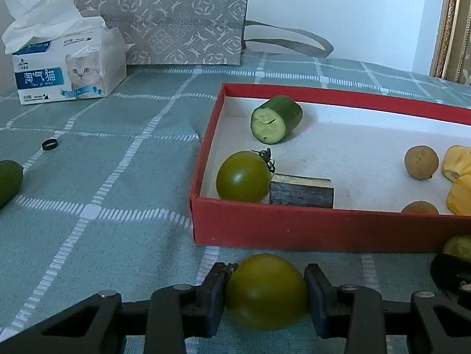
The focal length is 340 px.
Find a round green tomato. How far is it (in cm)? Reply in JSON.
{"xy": [265, 292], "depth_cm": 12.6}
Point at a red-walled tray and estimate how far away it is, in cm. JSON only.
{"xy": [235, 224], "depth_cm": 17.9}
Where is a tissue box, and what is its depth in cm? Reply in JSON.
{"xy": [82, 65], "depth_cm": 33.4}
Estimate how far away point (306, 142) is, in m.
0.30
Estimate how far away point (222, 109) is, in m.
0.31
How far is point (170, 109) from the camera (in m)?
0.34
